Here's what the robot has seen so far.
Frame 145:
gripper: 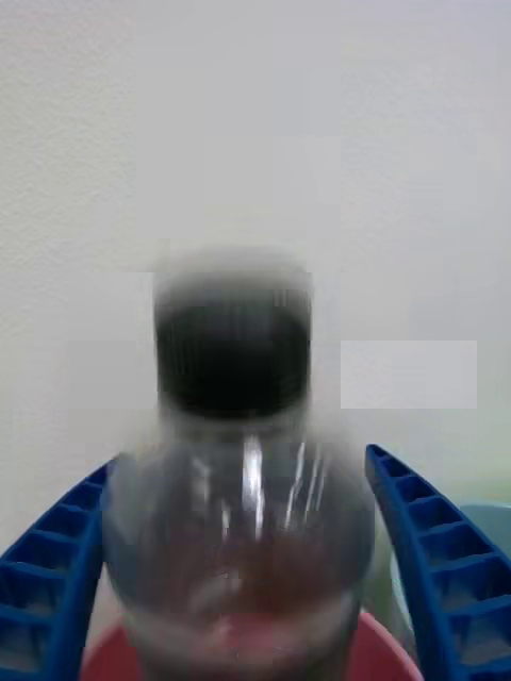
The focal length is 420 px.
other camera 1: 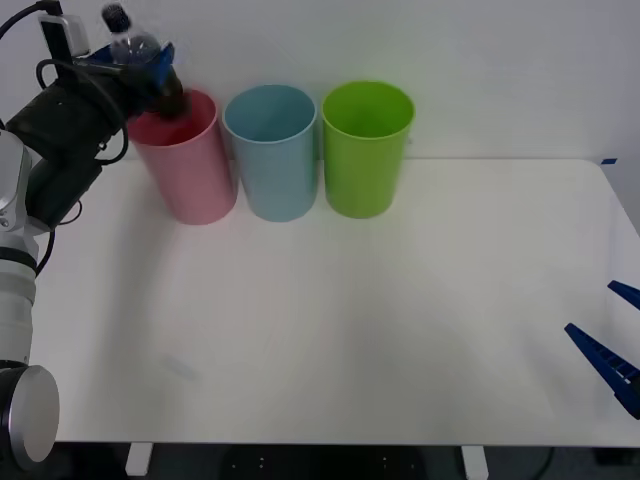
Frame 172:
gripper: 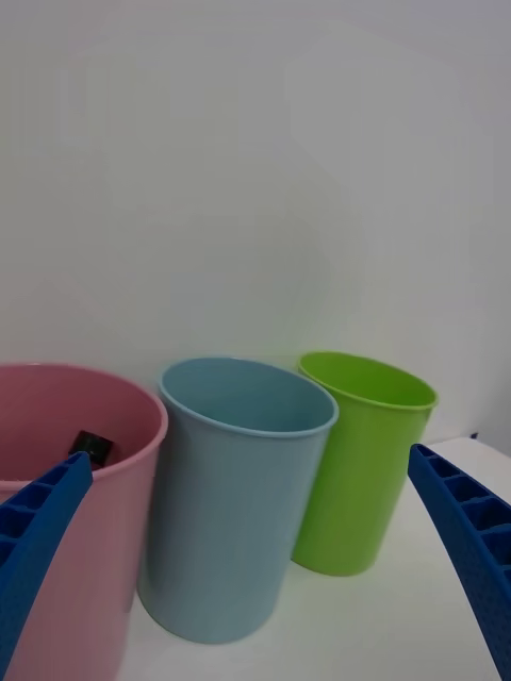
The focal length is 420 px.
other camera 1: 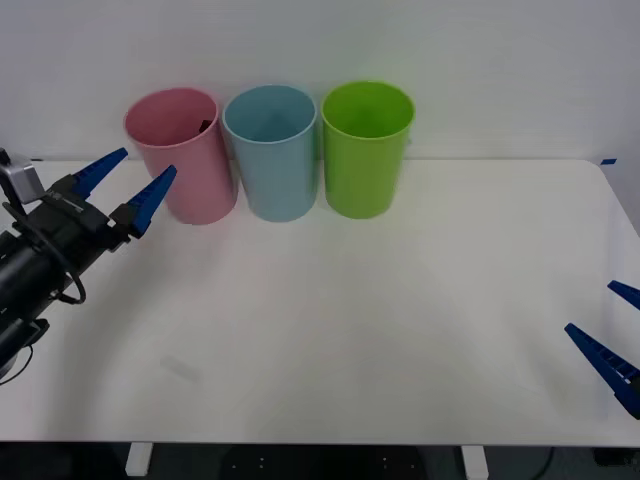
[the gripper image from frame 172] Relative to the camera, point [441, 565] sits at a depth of 0.529 meters.
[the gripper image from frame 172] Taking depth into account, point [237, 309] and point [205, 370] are 0.084 meters apart.
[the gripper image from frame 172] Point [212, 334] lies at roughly 0.470 meters from the camera.
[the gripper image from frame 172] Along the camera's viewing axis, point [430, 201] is 0.583 meters out.
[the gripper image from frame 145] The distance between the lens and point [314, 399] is 0.271 meters.
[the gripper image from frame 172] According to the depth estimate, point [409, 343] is 0.681 meters from the camera.
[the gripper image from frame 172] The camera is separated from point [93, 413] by 0.361 meters.
